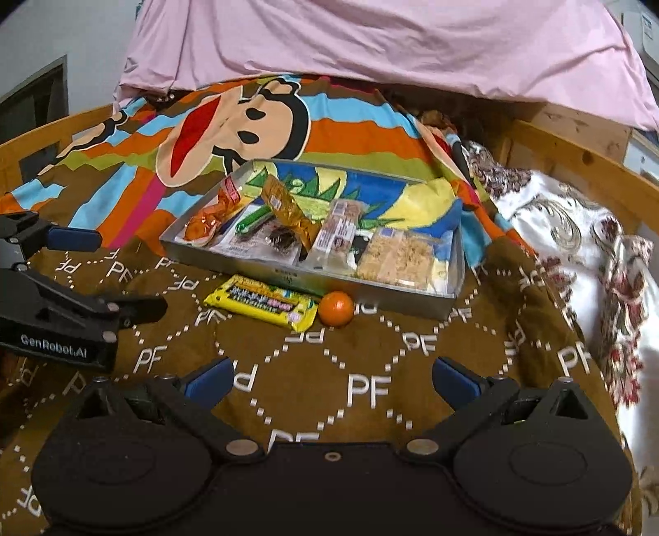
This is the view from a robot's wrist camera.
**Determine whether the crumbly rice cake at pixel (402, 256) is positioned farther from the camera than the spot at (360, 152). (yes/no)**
no

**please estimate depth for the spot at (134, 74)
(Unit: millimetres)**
Roughly 595 millimetres from the viewpoint.

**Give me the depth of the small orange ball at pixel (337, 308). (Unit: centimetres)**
I'd estimate 28.4 centimetres.

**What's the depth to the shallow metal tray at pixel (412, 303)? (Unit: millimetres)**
286 millimetres, roughly.

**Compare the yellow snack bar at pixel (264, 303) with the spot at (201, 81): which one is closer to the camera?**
The yellow snack bar at pixel (264, 303), by the look of it.

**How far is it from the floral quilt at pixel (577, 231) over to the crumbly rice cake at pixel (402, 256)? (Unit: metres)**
It comes to 0.260 metres.

